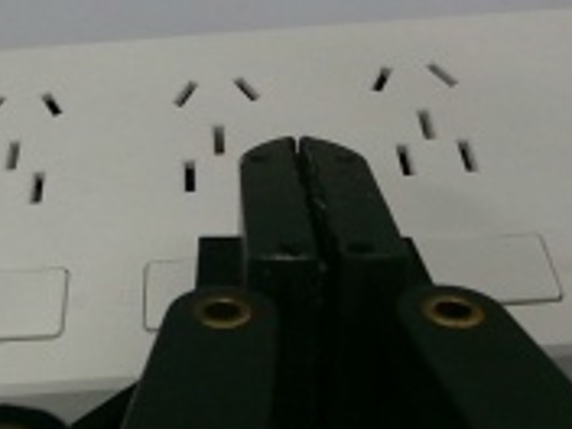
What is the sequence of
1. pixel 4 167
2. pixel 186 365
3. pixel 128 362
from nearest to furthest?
pixel 186 365
pixel 128 362
pixel 4 167

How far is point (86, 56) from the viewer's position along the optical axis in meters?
0.163

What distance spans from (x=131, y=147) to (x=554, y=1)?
0.139 meters

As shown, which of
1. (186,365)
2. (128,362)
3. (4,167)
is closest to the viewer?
(186,365)

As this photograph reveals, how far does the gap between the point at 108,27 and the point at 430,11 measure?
0.096 metres

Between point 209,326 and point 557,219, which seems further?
point 557,219

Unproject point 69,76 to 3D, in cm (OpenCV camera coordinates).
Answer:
(-5.0, -3.2, 15.9)

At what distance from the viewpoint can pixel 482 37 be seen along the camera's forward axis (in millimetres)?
166

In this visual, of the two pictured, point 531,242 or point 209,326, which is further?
point 531,242

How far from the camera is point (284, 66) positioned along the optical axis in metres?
0.161

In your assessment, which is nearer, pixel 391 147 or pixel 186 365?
pixel 186 365

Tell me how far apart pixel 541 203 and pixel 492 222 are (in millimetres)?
11

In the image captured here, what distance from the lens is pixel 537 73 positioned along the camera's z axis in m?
0.160

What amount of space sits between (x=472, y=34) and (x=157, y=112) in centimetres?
7.6

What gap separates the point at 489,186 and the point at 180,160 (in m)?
0.062

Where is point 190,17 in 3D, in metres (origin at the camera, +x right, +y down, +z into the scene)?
(-0.029, -0.059, 0.208)

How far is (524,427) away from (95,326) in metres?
0.084

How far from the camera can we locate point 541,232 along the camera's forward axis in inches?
5.37

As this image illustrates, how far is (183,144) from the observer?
14.8 cm

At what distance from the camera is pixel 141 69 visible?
161 mm

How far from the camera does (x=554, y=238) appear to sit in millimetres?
135

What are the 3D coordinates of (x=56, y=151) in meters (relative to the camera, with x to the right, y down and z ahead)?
(-0.049, -0.014, 0.147)

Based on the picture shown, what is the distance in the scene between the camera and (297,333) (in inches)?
3.10
